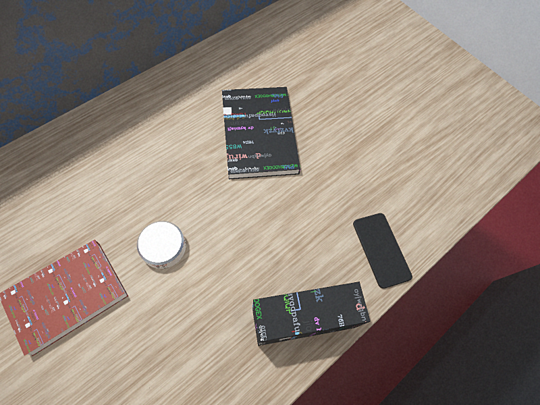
Compute the depth of the can seen at <161, 244> in camera coordinates. Write numbers in words. -> sixty-eight centimetres
Compute the depth of the box seen at <309, 313> in camera coordinates. Write numbers in words. -> fifty-nine centimetres
Compute the depth of the phone seen at <382, 250> in camera coordinates. Write numbers in words. -> seventy-three centimetres
Compute the depth of point <430, 262> in camera coordinates. Write numbers in words. -> seventy-four centimetres
Compute the depth of the book seen at <61, 298> in camera coordinates. Write numbers in words. -> sixty-four centimetres
Compute the depth of point <476, 279> in camera coordinates. Write numbers in words. -> one hundred forty-six centimetres
